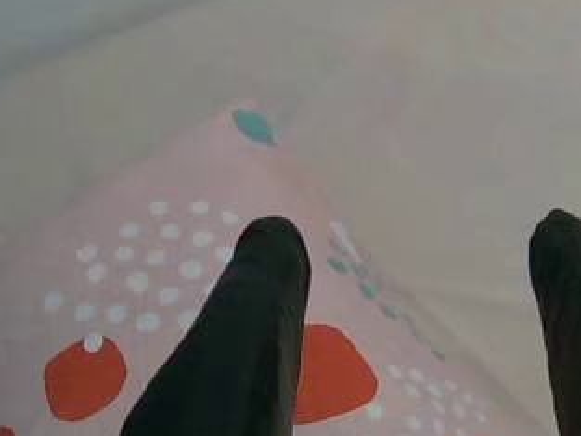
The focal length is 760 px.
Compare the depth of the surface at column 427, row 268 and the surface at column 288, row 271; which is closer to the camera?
It looks like the surface at column 288, row 271 is nearer.
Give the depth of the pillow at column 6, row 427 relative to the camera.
It's 40.1cm away.
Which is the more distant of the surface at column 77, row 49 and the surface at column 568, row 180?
Probably the surface at column 77, row 49.
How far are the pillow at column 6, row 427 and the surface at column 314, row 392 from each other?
That's roughly 15.4cm.
